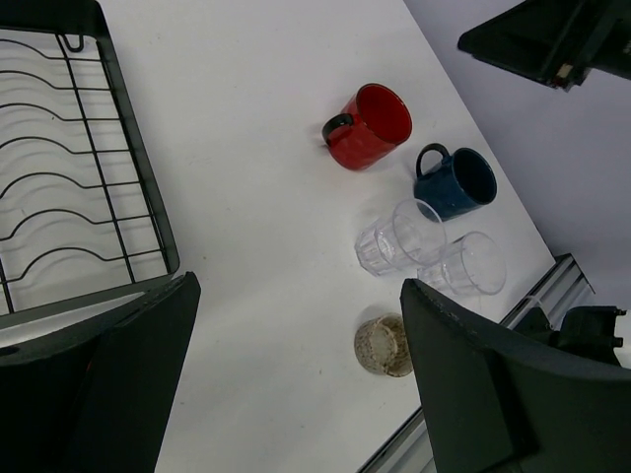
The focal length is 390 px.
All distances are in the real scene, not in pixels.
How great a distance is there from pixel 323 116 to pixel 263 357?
0.34 meters

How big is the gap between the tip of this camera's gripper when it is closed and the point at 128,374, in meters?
0.07

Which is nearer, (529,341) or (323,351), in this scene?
(529,341)

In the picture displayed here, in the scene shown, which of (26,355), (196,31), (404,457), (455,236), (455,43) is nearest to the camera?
(26,355)

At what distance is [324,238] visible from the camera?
0.49 meters

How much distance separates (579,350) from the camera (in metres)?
0.48

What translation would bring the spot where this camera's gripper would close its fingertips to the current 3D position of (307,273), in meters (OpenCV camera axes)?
(-0.002, 0.023, 0.312)

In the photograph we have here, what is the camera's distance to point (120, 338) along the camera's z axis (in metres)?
0.09

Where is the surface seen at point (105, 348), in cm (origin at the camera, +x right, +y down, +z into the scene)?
(-4.6, 2.4, 8.5)

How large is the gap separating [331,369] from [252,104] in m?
0.34

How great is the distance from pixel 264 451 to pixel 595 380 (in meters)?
0.39

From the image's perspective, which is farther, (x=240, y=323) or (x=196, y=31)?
(x=196, y=31)

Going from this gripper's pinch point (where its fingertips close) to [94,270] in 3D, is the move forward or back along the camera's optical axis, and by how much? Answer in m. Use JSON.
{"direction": "forward", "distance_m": 0.202}

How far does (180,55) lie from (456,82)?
56.5 cm

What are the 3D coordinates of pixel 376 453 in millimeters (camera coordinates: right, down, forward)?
(70, 243, 433)

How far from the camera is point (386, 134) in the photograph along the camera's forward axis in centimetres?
53.9

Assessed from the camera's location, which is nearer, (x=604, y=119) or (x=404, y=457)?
(x=404, y=457)

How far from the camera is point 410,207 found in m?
0.47

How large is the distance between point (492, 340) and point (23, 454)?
0.306 feet

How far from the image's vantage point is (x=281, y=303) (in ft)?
1.43

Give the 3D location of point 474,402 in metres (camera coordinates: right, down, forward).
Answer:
(0.035, 0.035, 0.083)

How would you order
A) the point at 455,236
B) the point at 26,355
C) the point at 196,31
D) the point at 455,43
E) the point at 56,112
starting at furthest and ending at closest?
the point at 455,43, the point at 455,236, the point at 196,31, the point at 56,112, the point at 26,355

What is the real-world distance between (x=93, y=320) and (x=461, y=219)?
61.7 cm

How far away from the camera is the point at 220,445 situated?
36.0 cm

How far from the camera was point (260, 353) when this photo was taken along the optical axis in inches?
15.97

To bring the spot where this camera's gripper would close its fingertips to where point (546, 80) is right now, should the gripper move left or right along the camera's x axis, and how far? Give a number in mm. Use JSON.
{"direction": "right", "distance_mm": 187}

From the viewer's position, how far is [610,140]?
25.09 inches
